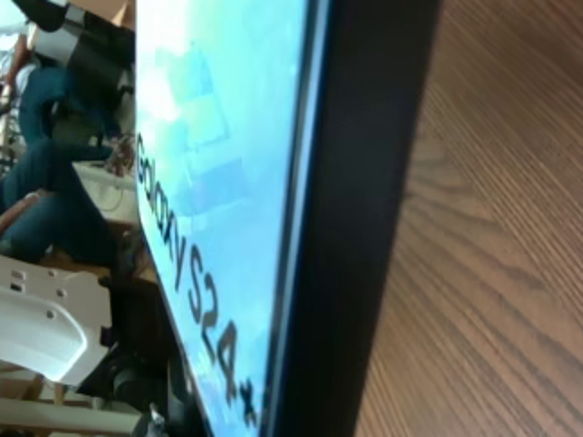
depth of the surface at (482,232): 373 mm
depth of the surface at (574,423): 300 mm
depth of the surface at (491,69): 402 mm
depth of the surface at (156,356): 395 mm
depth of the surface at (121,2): 785 mm
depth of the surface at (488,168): 382 mm
